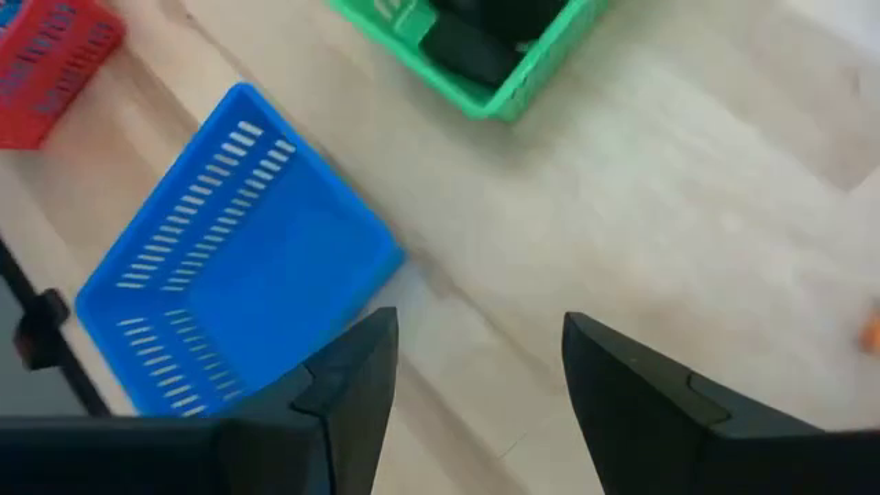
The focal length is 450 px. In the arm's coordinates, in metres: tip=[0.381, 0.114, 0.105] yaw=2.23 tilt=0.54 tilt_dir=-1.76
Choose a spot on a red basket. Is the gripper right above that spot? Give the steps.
Red basket: at (62, 36)
Spot straight below the gripper: (548, 296)
Offset right in the image ≈ -0.295 m
Offset up in the image ≈ 0.160 m
Image right, in the arm's axes = (cos(yaw), sin(yaw)) = (cos(2.23), sin(2.23)) = (-0.612, 0.790)
Image up, in the arm's axes = (-sin(yaw), cos(yaw)) = (-0.790, -0.612)
Move = offset right × image right + offset up × image up = -0.295 × (-0.612, 0.790) + 0.160 × (-0.790, -0.612) = (0.054, -0.331) m
New position = tip + move = (0.381, 0.114) + (0.054, -0.331) = (0.435, -0.217) m
Distance to move = √(0.054² + (-0.331)²) = 0.335 m
Lined up (within 0.02 m)? 0.335 ≥ 0.02, so no
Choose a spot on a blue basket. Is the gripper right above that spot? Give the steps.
Blue basket: at (252, 259)
Spot straight below the gripper: (548, 296)
Offset right in the image ≈ -0.170 m
Offset up in the image ≈ 0.018 m
Image right, in the arm's axes = (cos(yaw), sin(yaw)) = (cos(2.23), sin(2.23)) = (-0.612, 0.790)
Image up, in the arm's axes = (-sin(yaw), cos(yaw)) = (-0.790, -0.612)
Move = offset right × image right + offset up × image up = -0.170 × (-0.612, 0.790) + 0.018 × (-0.790, -0.612) = (0.090, -0.145) m
New position = tip + move = (0.381, 0.114) + (0.090, -0.145) = (0.471, -0.031) m
Distance to move = √(0.090² + (-0.145)²) = 0.171 m
Lined up (within 0.02 m)? 0.171 ≥ 0.02, so no
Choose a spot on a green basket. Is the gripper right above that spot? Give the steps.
Green basket: at (395, 21)
Spot straight below the gripper: (548, 296)
Offset right in the image ≈ -0.078 m
Offset up in the image ≈ 0.145 m
Image right, in the arm's axes = (cos(yaw), sin(yaw)) = (cos(2.23), sin(2.23)) = (-0.612, 0.790)
Image up, in the arm's axes = (-sin(yaw), cos(yaw)) = (-0.790, -0.612)
Move = offset right × image right + offset up × image up = -0.078 × (-0.612, 0.790) + 0.145 × (-0.790, -0.612) = (-0.067, -0.150) m
New position = tip + move = (0.381, 0.114) + (-0.067, -0.150) = (0.314, -0.036) m
Distance to move = √((-0.067)² + (-0.150)²) = 0.164 m
Lined up (within 0.02 m)? 0.164 ≥ 0.02, so no
